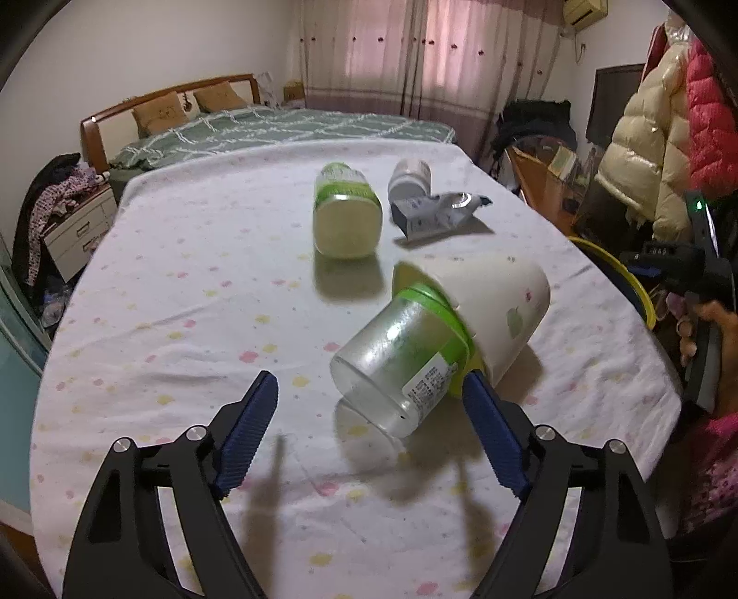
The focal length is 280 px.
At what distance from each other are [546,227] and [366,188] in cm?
28.0

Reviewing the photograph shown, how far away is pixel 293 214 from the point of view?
0.918 feet

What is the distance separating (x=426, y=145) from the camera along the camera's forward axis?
1.531 ft

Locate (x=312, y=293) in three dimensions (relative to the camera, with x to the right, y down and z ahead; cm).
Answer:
(-3.8, -0.7, 19.9)

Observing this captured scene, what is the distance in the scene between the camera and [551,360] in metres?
0.171

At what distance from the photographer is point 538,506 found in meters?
0.043

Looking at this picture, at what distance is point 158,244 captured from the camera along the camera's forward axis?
233 mm

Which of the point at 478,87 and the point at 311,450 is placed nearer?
the point at 311,450

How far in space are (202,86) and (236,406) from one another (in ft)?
9.651

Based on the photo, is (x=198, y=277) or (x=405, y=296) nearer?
(x=405, y=296)

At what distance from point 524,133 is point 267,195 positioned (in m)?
2.423

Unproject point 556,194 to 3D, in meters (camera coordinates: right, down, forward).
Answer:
(0.902, -0.520, 1.054)

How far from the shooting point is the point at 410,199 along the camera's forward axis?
0.830 feet

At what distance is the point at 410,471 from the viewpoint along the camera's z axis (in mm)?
119

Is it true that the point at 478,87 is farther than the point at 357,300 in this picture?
Yes

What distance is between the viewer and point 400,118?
1960 mm

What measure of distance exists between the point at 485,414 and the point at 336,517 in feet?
0.262

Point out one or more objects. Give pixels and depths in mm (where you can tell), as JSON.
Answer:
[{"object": "white paper cup", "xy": [498, 314], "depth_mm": 129}, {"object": "nightstand", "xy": [79, 231]}, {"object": "green bottle", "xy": [348, 212], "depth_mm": 192}, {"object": "crumpled wrapper", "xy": [438, 210], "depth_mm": 262}, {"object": "small white bottle", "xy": [411, 180], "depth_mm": 266}, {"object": "bed", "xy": [286, 125], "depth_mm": 1596}]
